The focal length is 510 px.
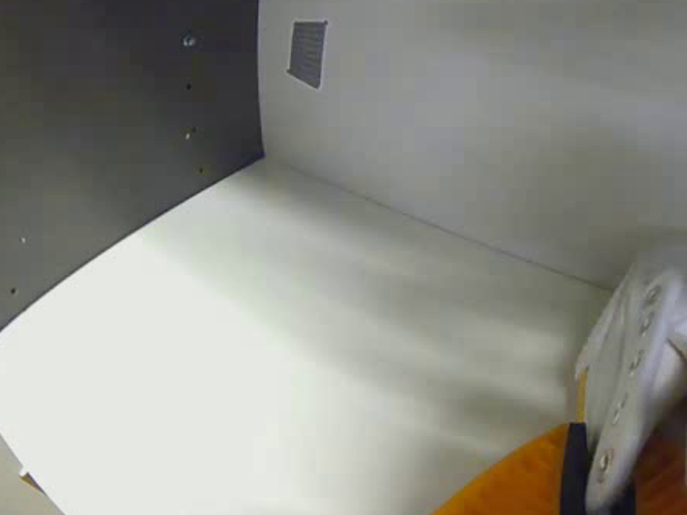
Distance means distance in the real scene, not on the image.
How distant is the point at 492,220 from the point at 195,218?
185mm

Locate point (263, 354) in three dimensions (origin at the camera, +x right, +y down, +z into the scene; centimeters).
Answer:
(-4.0, 4.9, 22.4)

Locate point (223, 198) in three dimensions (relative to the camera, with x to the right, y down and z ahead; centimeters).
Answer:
(-8.3, -3.9, 32.2)

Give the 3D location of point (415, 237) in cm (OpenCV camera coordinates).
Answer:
(4.1, -1.3, 28.0)

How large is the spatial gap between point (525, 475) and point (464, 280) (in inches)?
5.94

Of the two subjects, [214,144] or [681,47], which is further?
[214,144]

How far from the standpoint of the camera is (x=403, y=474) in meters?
0.172

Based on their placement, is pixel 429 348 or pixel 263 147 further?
pixel 263 147

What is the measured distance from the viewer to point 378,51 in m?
0.231

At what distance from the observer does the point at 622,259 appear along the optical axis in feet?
0.690

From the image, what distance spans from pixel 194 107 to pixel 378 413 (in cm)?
22.3

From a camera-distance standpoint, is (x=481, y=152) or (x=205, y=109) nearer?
(x=481, y=152)

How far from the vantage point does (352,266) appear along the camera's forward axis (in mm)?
267

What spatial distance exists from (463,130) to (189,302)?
0.172m

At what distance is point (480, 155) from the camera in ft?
0.745

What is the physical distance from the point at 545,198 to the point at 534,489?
0.160 metres

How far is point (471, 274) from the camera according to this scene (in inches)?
10.01

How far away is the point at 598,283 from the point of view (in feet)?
0.757

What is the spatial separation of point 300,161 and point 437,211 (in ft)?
0.355

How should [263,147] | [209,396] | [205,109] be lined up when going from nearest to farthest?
[209,396] < [205,109] < [263,147]

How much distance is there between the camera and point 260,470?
0.585ft

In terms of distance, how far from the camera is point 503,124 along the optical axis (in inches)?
8.19

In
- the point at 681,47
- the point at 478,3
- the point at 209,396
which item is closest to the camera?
the point at 681,47
